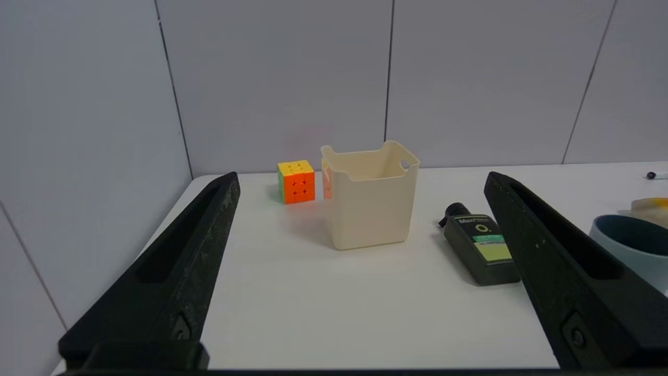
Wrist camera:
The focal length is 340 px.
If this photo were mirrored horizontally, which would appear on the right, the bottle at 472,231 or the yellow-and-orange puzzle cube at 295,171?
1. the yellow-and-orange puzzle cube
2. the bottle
1
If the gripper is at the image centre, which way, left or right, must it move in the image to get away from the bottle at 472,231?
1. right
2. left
2
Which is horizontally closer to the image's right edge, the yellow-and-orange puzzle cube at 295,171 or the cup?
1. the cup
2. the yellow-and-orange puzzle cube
1
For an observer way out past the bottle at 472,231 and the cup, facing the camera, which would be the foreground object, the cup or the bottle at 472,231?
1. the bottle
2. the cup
1
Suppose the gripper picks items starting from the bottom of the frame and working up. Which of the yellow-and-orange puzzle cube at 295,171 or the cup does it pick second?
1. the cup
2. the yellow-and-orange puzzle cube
2
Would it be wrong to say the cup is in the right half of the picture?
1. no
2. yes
1
